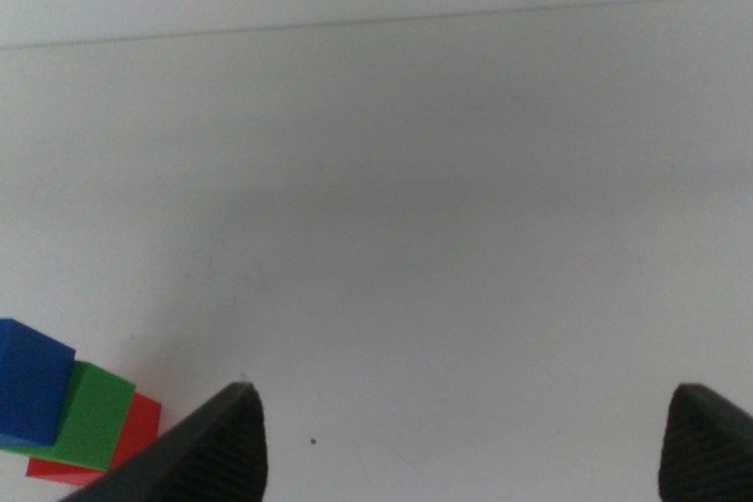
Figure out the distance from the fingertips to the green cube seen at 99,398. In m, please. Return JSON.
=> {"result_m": 0.316}
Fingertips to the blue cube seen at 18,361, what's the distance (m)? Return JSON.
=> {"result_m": 0.288}
